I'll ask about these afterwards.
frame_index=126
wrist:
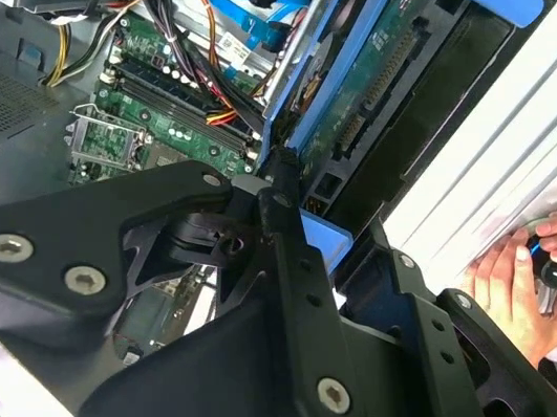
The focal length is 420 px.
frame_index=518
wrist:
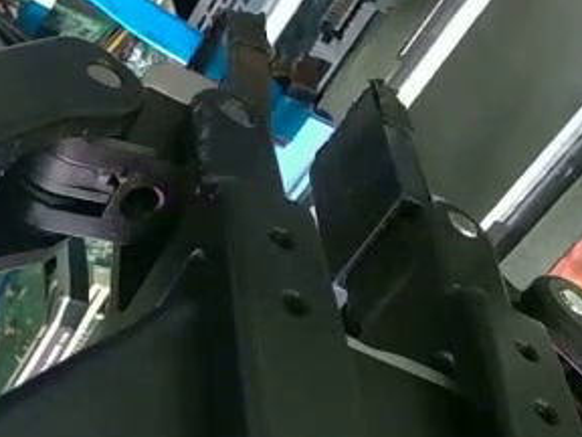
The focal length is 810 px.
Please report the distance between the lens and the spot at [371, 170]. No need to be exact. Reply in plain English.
Roughly 134 millimeters from the viewpoint.
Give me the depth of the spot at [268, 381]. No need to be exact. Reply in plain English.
The camera is 71 millimeters from the spot at [268, 381].
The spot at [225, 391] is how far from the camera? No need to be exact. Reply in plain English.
The depth is 73 millimeters.
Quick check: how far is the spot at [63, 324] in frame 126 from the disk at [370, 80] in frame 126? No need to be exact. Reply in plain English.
Around 98 millimeters.
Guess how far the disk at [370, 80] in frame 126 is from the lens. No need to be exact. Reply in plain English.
The depth is 119 millimeters.
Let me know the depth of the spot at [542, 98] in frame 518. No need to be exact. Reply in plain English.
It's 224 millimeters away.
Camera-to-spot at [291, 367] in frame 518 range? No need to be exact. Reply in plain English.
Roughly 74 millimeters from the viewpoint.
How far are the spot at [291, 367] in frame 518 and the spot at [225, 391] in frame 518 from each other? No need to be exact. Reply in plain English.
Approximately 6 millimeters.
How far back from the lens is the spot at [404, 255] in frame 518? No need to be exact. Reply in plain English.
119 millimeters, roughly.
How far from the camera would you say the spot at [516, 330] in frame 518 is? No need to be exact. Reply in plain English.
I'd estimate 98 millimeters.
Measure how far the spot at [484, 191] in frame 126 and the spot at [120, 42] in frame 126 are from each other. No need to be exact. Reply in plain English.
I'd say 389 millimeters.
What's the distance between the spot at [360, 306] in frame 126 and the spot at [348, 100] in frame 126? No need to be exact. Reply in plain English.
Roughly 63 millimeters in a straight line.
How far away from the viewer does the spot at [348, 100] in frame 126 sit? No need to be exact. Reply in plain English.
Close to 128 millimeters.
